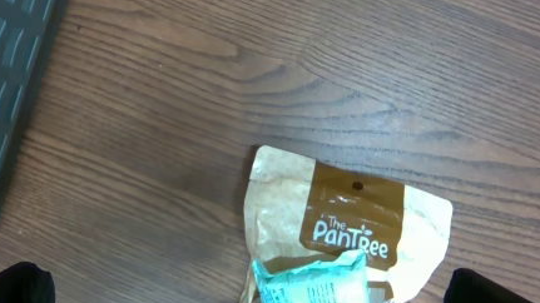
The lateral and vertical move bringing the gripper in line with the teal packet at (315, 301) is 4.7 centimeters to the right and 13.7 centimeters down.
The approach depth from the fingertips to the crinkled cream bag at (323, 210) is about 16.3 centimeters.
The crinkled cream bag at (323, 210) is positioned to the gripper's right.
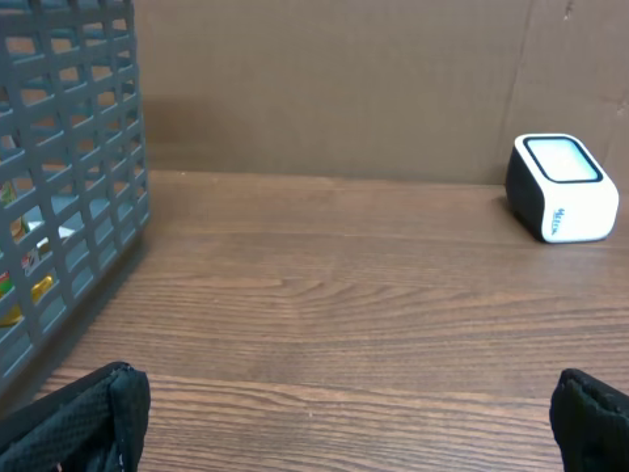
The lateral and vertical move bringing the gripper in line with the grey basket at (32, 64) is 17.5 centimeters to the left and 5.5 centimeters up.
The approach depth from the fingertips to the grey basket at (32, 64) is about 18.2 centimeters.
